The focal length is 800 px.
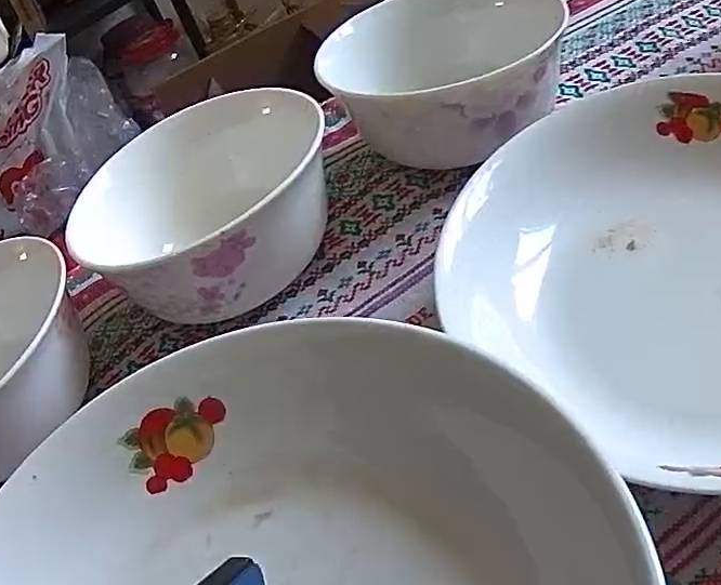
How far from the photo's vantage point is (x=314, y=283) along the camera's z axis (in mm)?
324

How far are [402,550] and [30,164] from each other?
1.228 metres

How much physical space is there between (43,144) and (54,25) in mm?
341

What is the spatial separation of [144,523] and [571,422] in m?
0.107

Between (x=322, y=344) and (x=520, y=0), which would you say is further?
(x=520, y=0)

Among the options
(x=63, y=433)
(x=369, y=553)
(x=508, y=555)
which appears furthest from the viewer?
(x=63, y=433)

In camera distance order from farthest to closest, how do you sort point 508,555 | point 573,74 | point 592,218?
point 573,74, point 592,218, point 508,555

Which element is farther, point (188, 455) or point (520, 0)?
point (520, 0)

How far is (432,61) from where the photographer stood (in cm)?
37.6

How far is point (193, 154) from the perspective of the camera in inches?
14.01

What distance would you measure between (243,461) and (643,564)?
102 millimetres

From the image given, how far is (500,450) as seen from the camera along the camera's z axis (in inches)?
5.98

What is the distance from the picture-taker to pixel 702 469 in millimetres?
199

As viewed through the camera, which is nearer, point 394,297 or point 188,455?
point 188,455

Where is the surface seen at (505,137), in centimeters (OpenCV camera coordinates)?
(5.7, -6.3, 31.9)

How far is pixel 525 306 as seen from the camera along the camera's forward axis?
261 millimetres

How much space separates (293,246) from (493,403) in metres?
0.160

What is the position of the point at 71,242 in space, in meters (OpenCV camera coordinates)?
(-0.114, -0.022, 0.306)

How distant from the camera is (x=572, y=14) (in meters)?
0.425

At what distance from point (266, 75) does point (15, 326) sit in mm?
891

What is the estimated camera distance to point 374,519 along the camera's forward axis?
16.7 centimetres

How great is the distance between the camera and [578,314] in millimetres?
260

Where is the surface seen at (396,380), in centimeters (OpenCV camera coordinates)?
(0.8, 1.9, 17.1)
